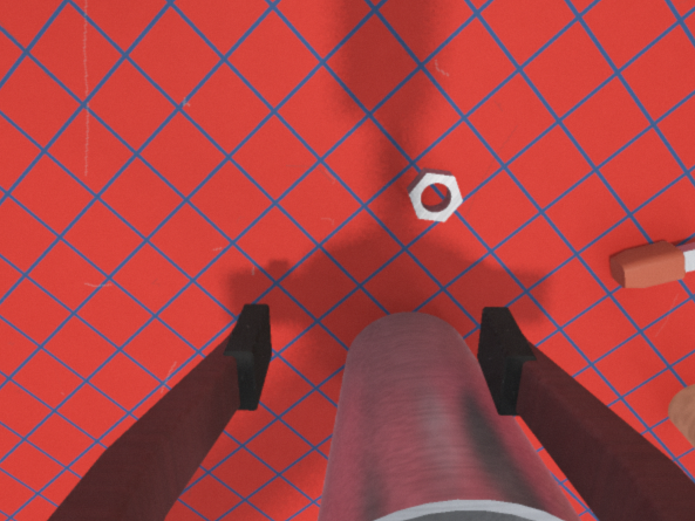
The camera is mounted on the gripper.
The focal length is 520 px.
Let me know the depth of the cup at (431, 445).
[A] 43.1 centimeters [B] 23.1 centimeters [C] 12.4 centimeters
C
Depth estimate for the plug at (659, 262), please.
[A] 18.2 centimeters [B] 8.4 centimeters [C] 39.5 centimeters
A
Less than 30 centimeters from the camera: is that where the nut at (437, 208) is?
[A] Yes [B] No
A
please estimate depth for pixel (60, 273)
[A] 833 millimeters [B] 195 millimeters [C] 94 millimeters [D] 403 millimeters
B
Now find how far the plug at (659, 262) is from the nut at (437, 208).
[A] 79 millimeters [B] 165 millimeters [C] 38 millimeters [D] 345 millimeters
A
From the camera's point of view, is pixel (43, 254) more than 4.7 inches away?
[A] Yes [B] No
A
